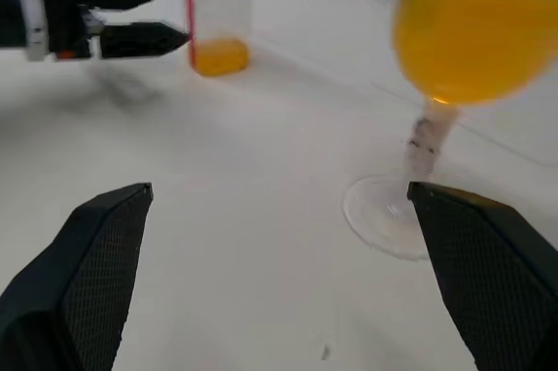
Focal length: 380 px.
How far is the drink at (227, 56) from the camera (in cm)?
38.0
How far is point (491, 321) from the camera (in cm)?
7.0
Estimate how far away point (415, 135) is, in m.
0.205
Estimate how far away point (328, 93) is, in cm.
34.6
